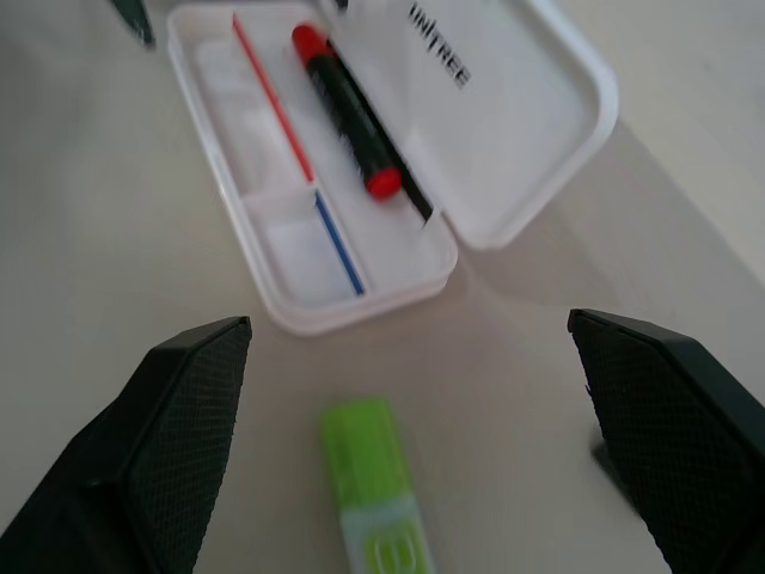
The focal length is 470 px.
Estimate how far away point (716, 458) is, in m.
0.060
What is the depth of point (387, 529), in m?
0.161
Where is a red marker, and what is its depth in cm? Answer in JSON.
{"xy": [350, 110], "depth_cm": 24.2}
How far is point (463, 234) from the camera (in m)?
0.217
